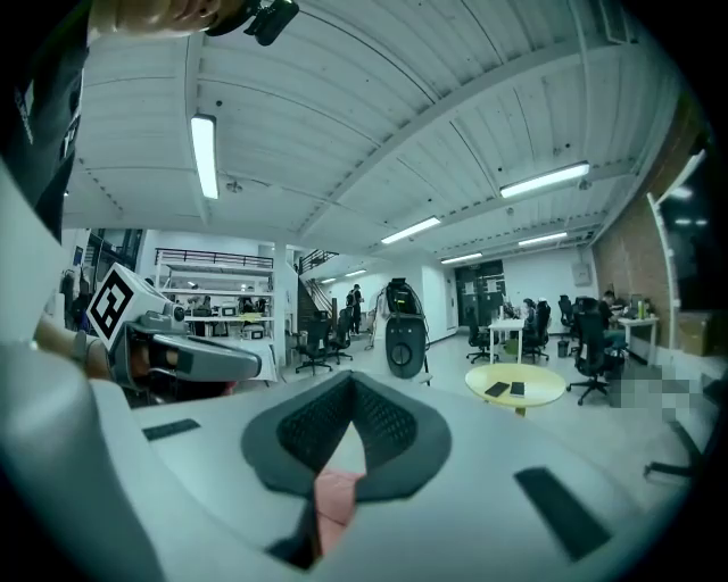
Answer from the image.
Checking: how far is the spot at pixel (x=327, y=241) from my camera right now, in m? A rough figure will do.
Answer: about 3.71 metres
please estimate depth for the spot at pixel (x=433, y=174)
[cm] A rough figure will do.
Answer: about 193 centimetres
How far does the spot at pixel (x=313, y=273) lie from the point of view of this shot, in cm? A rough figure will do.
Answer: about 462 centimetres
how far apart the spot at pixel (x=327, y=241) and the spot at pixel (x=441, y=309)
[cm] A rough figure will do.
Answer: about 379 centimetres
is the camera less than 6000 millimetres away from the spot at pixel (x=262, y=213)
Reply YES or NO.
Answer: YES
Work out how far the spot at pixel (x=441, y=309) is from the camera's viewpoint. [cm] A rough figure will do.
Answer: about 476 centimetres
